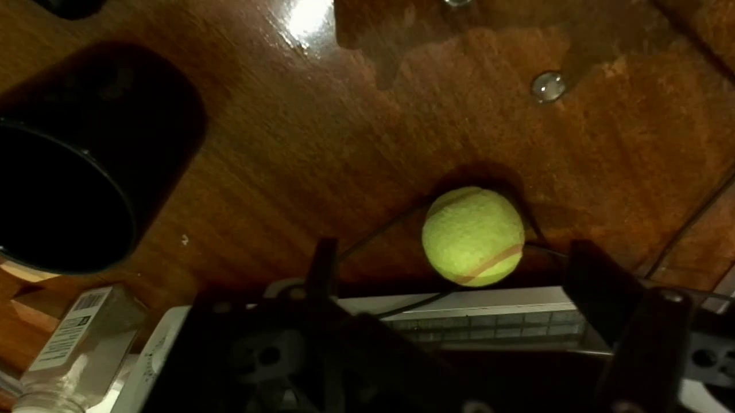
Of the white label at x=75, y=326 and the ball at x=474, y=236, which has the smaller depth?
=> the ball
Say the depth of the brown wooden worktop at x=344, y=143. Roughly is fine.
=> roughly 11 inches
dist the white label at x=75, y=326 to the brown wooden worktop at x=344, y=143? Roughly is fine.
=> roughly 10 inches
